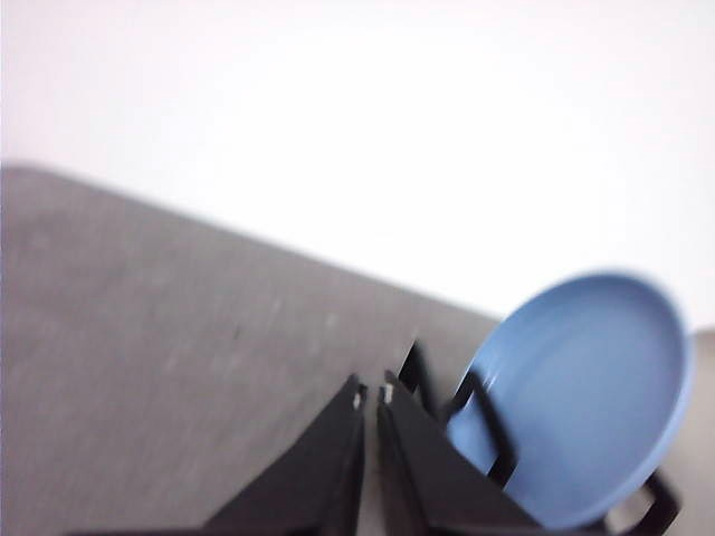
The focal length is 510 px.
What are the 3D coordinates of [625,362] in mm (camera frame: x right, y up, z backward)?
(179, -67, -362)

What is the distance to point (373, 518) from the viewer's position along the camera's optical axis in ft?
1.09

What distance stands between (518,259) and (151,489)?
602 mm

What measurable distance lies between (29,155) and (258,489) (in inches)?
30.91

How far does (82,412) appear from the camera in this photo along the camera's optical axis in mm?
325

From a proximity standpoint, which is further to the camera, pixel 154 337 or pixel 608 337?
pixel 154 337

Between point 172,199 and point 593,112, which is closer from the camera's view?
point 593,112

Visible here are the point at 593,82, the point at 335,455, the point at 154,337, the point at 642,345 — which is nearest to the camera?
the point at 335,455

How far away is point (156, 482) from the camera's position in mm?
297

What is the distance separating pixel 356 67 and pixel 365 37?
3.7 cm

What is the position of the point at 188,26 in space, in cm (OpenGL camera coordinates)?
(-22.6, 29.8, -62.9)

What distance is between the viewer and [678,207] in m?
0.73

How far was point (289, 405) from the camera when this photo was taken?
1.343 ft

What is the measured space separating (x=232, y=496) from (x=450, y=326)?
1.470 feet

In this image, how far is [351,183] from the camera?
28.12 inches

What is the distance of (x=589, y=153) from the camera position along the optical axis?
69.5 centimetres

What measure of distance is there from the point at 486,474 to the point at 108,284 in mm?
374

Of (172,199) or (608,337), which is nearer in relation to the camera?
(608,337)

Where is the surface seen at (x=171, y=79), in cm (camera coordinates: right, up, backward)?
(-25.7, 24.1, -65.5)

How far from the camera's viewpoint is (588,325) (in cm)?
41.5

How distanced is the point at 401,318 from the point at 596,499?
393mm

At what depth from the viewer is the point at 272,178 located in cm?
71.0

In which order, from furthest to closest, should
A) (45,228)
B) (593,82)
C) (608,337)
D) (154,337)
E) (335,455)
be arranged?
(593,82) → (45,228) → (154,337) → (608,337) → (335,455)
